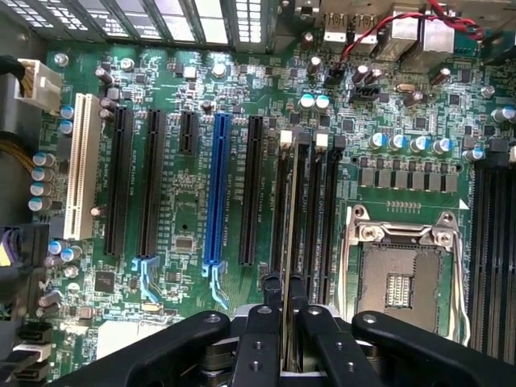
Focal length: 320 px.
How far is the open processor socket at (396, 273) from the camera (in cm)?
19.9
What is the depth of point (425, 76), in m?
0.202
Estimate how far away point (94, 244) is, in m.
0.199
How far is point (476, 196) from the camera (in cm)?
19.9
